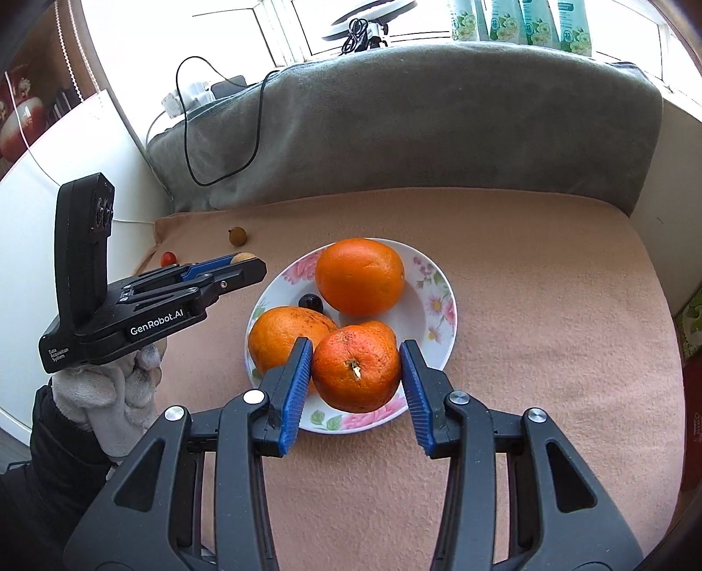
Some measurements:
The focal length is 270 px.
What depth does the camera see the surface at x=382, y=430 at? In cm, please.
17.1 cm
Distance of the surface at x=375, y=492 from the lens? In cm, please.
14.2 cm
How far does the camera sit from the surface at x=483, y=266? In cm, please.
23.7 cm
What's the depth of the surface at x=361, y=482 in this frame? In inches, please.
5.8 in
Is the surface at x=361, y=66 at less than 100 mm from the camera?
No
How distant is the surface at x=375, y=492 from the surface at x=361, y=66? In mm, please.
369 mm
